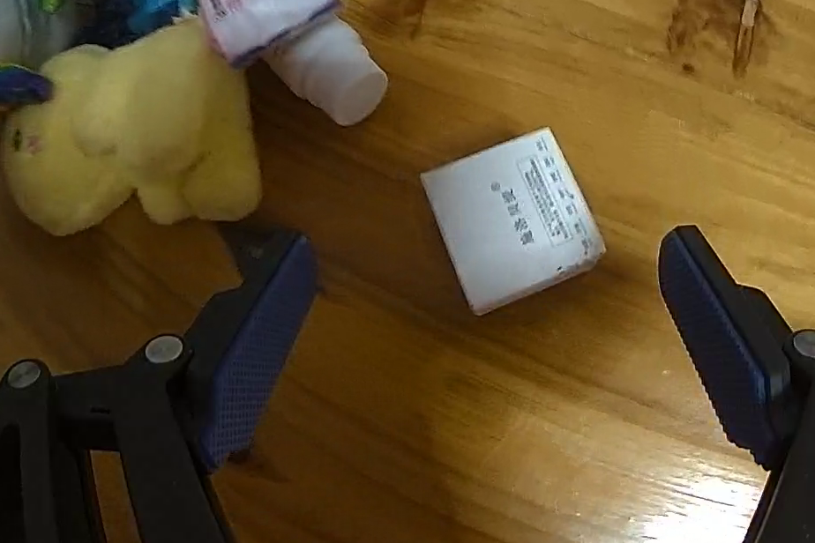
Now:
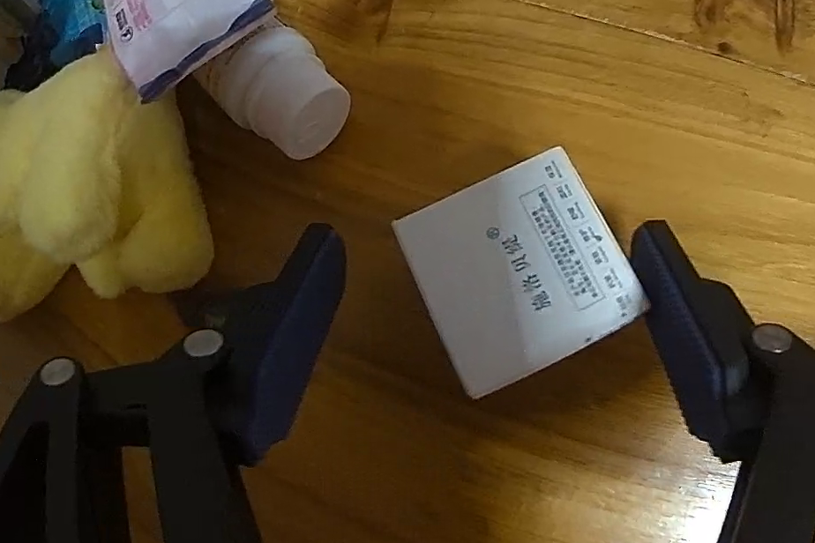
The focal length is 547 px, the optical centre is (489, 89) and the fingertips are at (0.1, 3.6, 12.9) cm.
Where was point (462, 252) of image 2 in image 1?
[471, 199]
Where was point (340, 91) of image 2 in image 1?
[381, 74]
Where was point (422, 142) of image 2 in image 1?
[442, 119]
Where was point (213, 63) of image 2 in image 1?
[284, 43]
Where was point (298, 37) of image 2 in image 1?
[349, 29]
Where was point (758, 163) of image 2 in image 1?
[706, 162]
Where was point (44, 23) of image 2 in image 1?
out of view
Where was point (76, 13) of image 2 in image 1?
out of view
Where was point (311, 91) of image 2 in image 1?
[359, 73]
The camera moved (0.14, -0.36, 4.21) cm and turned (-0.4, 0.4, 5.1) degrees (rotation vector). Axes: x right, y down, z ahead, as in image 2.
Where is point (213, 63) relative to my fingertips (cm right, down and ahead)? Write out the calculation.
Match in image 1: (284, 43)
Lens distortion: too large to triangulate
Depth by eye ≈ 13.8 cm
Right of the camera ≈ -7.7 cm
Down from the camera ≈ -0.7 cm
Offset = (right, down, depth) − fingertips = (-7.7, -0.7, 13.8) − (0.1, 3.6, 12.9) = (-7.8, -4.3, 0.9) cm
Between the fingers? no
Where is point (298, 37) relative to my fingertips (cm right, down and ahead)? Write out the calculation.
Match in image 1: (349, 29)
Lens distortion: too large to triangulate
Depth by eye ≈ 14.3 cm
Right of the camera ≈ -5.2 cm
Down from the camera ≈ -1.4 cm
Offset = (right, down, depth) − fingertips = (-5.2, -1.4, 14.3) − (0.1, 3.6, 12.9) = (-5.3, -5.0, 1.4) cm
Between the fingers? no
